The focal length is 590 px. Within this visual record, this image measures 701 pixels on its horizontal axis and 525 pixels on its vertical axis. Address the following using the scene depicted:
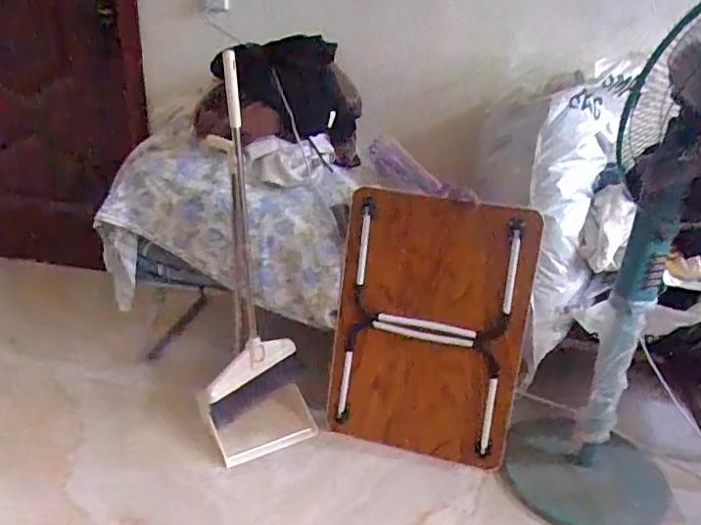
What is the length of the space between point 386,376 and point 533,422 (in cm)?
38.6

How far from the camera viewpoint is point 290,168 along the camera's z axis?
62.94 inches

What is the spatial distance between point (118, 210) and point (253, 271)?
1.189 feet

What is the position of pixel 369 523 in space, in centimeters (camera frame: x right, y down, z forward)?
(4.2, 57.3, 128.7)

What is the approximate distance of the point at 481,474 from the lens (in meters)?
1.425

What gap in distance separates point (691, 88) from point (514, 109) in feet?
2.123

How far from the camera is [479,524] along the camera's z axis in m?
1.282

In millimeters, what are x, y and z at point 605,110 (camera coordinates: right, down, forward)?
(707, -422, 1625)

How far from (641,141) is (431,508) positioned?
0.888 metres

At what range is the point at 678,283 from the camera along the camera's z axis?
1.405 meters

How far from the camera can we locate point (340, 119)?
171.6 cm

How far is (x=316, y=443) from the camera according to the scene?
150.4 cm

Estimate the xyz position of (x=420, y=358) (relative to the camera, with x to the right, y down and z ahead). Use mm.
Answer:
(182, 251, 1524)

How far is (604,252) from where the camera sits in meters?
1.504

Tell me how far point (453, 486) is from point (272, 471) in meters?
0.435

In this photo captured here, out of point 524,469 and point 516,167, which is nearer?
point 524,469

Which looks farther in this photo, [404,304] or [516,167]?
[516,167]

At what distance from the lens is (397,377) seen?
1.537 meters

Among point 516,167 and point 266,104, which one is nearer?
point 266,104

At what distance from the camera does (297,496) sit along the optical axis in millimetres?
1362

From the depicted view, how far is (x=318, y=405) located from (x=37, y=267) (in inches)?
42.83
